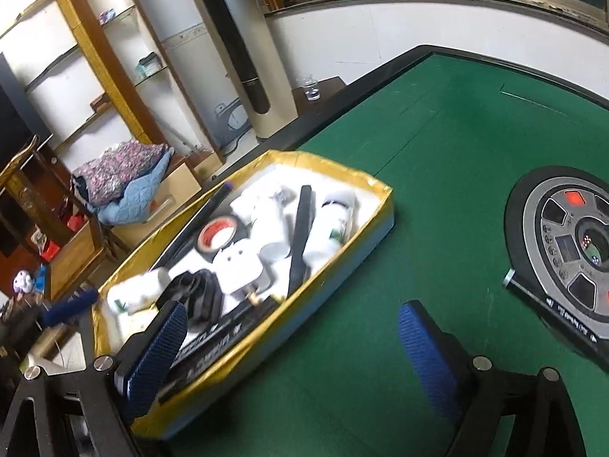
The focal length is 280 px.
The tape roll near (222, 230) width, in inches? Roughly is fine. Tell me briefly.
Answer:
The real-world width of the tape roll near (222, 230) is close to 2 in.
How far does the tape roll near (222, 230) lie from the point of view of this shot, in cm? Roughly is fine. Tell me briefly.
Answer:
Looking through the camera, the tape roll near (222, 230) is about 27 cm away.
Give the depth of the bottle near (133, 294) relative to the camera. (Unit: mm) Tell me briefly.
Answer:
The distance between the lens and the bottle near (133, 294) is 229 mm.
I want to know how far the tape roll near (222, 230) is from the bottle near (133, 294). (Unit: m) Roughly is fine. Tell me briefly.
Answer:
The tape roll near (222, 230) and the bottle near (133, 294) sit about 0.11 m from each other.
